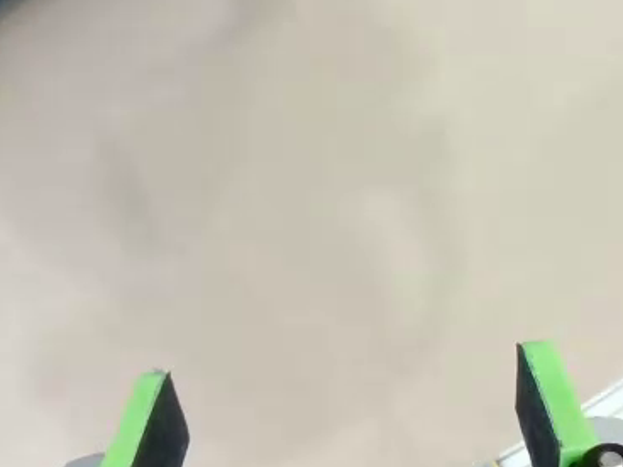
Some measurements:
In camera coordinates, the spot at (114,16) has a depth of 26.9 cm.
The spot at (259,153) appears at a camera distance of 30.0 cm.
The depth of the spot at (408,445) is 37.8 cm.
When the spot at (217,461) and the spot at (488,95) are compared by distance to the camera, the closer is the spot at (488,95).
In camera coordinates, the spot at (39,126) has a depth of 28.6 cm.
The spot at (263,168) sits 30.3 cm from the camera.
The distance separating the spot at (408,445) and the spot at (488,95) is roughly 22.4 cm.
